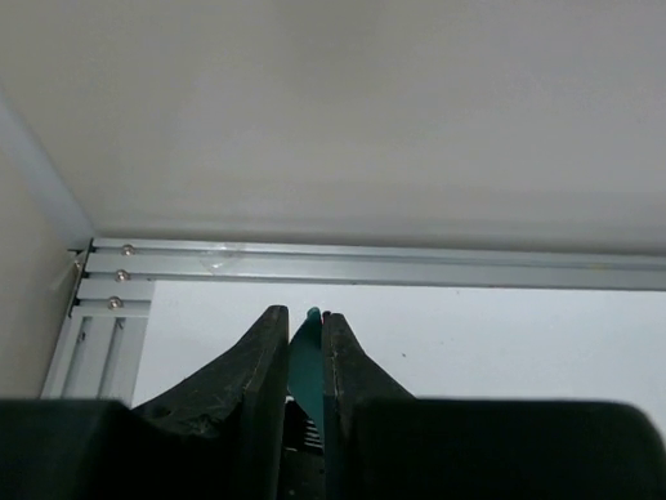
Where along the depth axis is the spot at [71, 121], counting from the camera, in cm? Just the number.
39.5
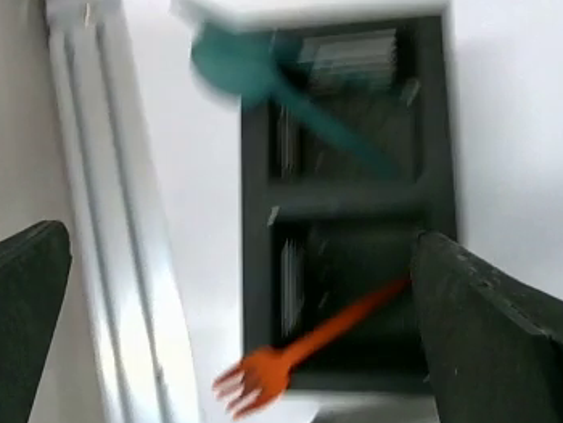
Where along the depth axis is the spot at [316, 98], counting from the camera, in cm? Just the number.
37.6
